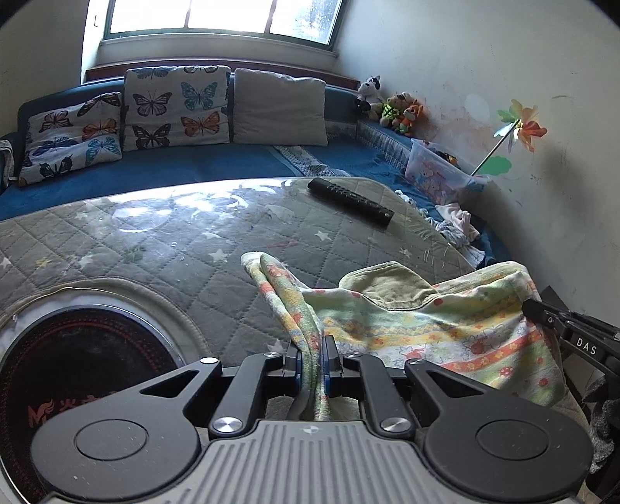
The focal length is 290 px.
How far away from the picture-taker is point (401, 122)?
1678mm

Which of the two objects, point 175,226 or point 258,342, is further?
point 175,226

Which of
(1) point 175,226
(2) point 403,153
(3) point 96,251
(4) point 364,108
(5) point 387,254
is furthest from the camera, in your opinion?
(4) point 364,108

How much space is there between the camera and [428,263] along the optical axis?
0.443 m

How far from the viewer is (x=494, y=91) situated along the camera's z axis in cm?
113.8

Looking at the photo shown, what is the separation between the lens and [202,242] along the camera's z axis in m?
0.353

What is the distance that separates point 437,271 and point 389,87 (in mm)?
1976

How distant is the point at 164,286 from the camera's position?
0.288 m

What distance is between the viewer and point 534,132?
36.54 inches

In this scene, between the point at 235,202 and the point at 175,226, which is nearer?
the point at 175,226

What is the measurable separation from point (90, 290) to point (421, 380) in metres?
0.334

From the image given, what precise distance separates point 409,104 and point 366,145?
17.08 inches

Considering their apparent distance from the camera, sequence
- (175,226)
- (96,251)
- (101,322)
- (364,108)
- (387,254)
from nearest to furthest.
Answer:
(101,322) < (96,251) < (175,226) < (387,254) < (364,108)

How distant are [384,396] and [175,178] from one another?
126.9cm

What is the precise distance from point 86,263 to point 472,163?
1.777m

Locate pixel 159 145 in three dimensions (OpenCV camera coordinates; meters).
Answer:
(-0.816, -0.670, 1.268)

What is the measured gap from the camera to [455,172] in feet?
4.144

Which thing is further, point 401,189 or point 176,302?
point 401,189

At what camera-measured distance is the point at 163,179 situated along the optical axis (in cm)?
107.9

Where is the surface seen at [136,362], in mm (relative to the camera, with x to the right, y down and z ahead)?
(-163, 83, 221)

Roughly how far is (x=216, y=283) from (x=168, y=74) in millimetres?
1494

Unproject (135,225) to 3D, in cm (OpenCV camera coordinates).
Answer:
(-25.0, -6.5, 34.5)

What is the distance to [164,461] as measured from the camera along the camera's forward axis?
43 millimetres
